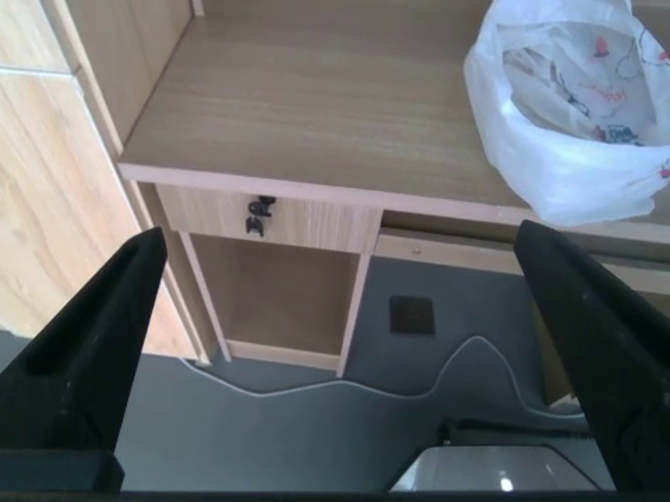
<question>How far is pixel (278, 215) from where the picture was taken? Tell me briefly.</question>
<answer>Depth: 0.579 meters.</answer>
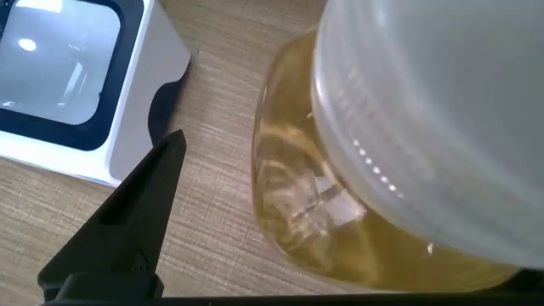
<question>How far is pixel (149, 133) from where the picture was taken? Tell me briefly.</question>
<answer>Depth: 0.158 meters.</answer>
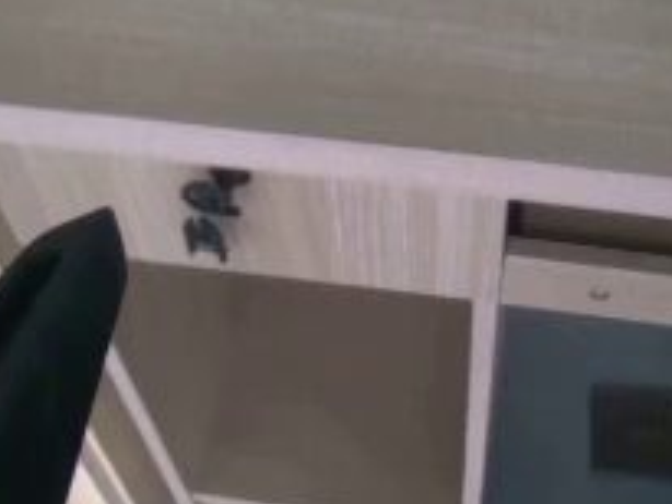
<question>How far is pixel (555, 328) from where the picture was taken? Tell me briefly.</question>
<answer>Depth: 1.244 meters.</answer>
